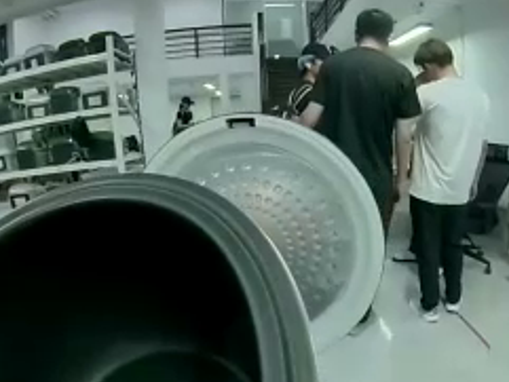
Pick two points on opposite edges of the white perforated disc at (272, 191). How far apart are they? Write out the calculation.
Real size ≈ 23.4 cm
Endpoints: (205, 121), (373, 296)
Size in the image = sqrt((373 - 205)^2 + (296 - 121)^2) = 243 px
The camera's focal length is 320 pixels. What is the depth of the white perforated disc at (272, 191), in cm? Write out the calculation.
Distance = focal length * real size / size in the image = 320 * 23.4 / 243 = 30.8 cm
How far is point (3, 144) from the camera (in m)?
2.455
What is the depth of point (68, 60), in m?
2.080
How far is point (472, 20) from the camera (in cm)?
318.2
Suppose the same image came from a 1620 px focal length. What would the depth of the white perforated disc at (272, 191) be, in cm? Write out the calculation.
Distance = focal length * real size / size in the image = 1620 * 23.4 / 243 = 156.0 cm
